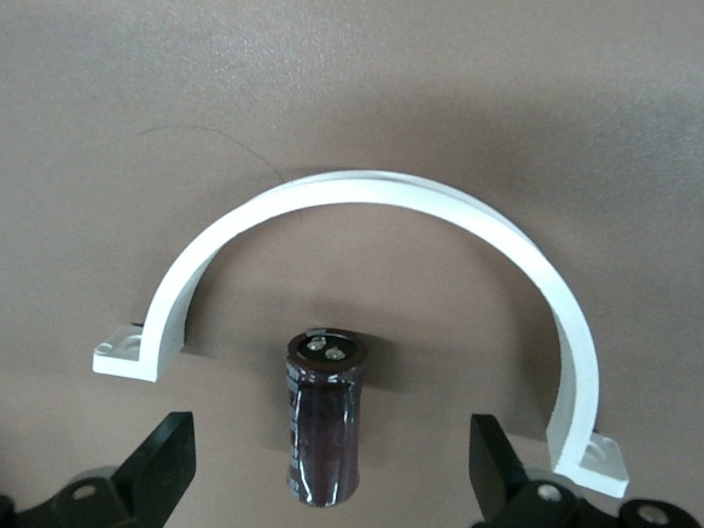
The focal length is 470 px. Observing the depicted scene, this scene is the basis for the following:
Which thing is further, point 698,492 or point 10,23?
point 698,492

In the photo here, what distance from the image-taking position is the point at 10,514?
102 mm

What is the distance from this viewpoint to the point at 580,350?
0.15 meters

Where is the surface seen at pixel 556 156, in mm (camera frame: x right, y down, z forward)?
(67, -35, 151)

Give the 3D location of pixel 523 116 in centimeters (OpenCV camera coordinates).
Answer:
(5.5, -4.7, 14.8)

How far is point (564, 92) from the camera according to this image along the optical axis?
14.4 cm

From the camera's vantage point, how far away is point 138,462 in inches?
4.73

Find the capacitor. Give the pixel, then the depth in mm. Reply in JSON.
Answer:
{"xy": [325, 416], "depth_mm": 164}

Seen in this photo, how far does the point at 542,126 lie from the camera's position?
0.487 feet

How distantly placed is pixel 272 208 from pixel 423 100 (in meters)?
0.06

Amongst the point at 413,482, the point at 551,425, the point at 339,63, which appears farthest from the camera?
the point at 413,482

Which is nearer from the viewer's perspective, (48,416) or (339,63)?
(339,63)

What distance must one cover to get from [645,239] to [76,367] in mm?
231

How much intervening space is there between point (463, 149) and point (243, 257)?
0.09 m

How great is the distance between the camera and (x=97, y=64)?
16.0cm

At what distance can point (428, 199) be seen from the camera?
13.7cm

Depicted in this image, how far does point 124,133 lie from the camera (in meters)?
0.17
